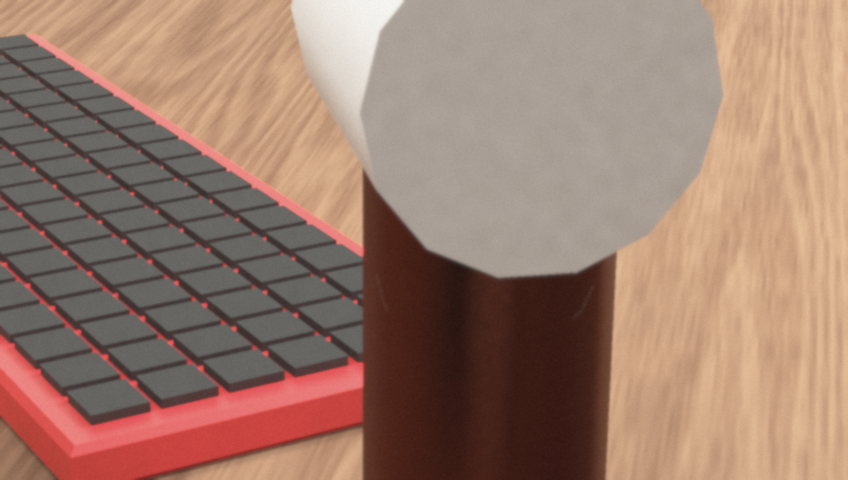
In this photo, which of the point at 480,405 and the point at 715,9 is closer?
the point at 480,405

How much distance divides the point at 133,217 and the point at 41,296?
0.061 metres

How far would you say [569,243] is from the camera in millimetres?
335

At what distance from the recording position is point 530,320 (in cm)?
35.0

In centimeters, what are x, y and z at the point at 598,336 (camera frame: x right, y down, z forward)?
(3.0, 1.7, 36.1)

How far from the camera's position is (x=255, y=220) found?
64.2 cm

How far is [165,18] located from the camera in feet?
3.040

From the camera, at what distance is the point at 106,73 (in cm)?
84.6

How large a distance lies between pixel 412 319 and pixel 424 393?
1.3 cm

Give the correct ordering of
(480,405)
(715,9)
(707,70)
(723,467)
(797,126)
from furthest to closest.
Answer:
(715,9), (797,126), (723,467), (480,405), (707,70)

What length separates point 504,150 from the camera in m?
0.327

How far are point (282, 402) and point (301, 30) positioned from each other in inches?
7.10

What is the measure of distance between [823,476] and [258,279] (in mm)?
173

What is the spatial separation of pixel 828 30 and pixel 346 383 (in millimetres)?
449

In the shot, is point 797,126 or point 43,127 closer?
point 43,127

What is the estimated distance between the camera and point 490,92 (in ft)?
1.059

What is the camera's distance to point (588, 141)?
12.98 inches

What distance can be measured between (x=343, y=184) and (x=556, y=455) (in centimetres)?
37.1

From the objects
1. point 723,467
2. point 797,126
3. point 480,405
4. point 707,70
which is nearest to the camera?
point 707,70

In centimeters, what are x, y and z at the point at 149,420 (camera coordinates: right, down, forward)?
(-6.9, 4.5, 51.8)

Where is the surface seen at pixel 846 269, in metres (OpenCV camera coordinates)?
(0.134, 0.009, 0.656)

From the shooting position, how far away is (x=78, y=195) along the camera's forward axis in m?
0.663

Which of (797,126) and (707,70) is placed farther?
(797,126)
